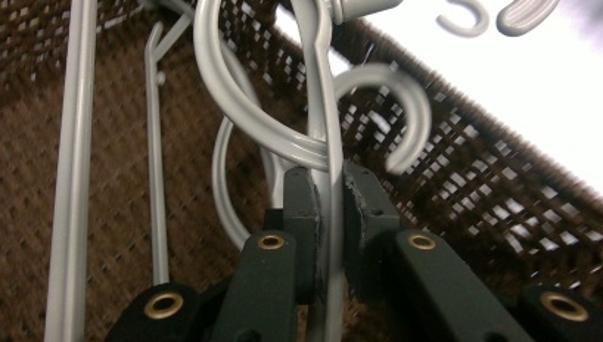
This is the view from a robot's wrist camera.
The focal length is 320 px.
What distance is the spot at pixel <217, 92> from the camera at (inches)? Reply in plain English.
The depth of the spot at pixel <217, 92> is 4.1 in.
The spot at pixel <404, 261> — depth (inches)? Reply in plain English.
Looking through the camera, the spot at pixel <404, 261> is about 2.6 in away.
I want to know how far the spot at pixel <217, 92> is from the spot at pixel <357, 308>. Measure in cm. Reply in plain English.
The vector from the spot at pixel <217, 92> to the spot at pixel <357, 308> has a length of 18.0 cm.
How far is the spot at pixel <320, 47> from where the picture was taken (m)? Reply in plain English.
The range from the camera to the spot at pixel <320, 47> is 0.115 m.
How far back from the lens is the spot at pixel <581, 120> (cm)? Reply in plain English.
In this image, the depth of the spot at pixel <581, 120> is roughly 32.4 cm.
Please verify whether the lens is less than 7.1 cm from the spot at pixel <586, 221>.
No
